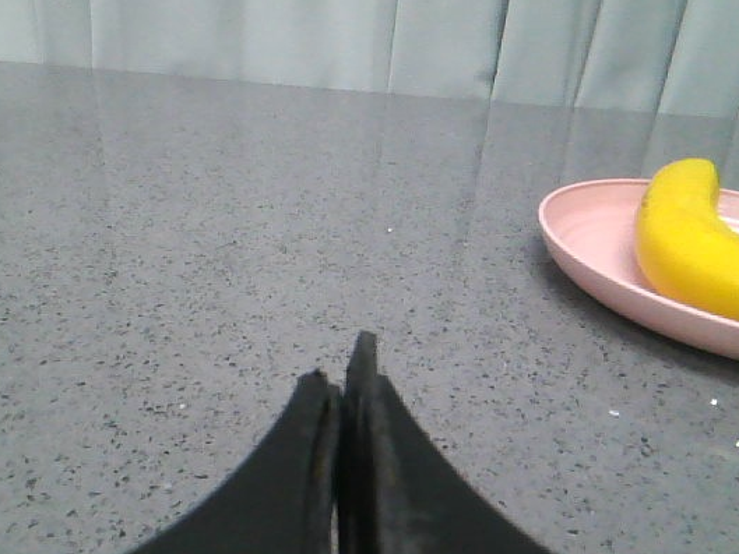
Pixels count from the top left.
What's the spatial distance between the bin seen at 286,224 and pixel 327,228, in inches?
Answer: not found
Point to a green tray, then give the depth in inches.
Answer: not in the image
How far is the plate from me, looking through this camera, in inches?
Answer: 15.1 inches
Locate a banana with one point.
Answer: 706,244
